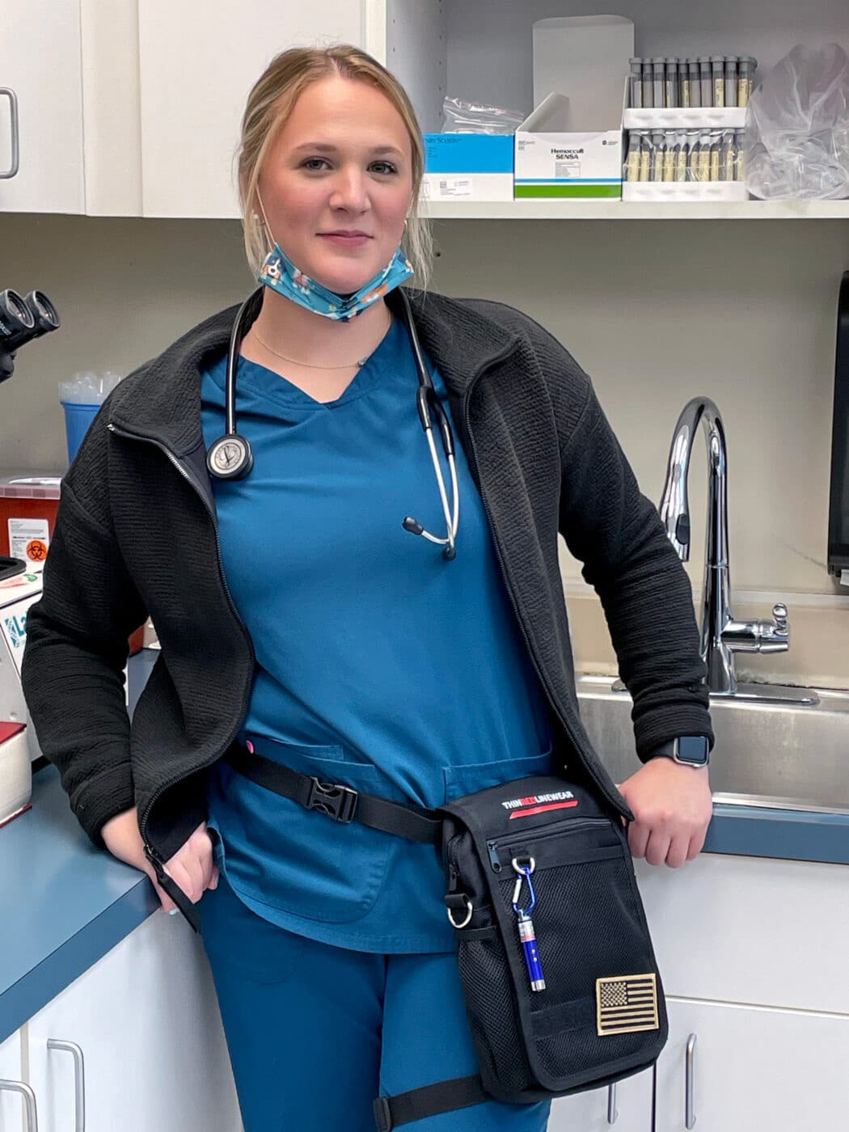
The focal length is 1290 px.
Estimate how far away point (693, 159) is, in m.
1.62
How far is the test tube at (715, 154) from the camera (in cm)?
162.1
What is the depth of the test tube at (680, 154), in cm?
162.6
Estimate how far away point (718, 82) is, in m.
1.67
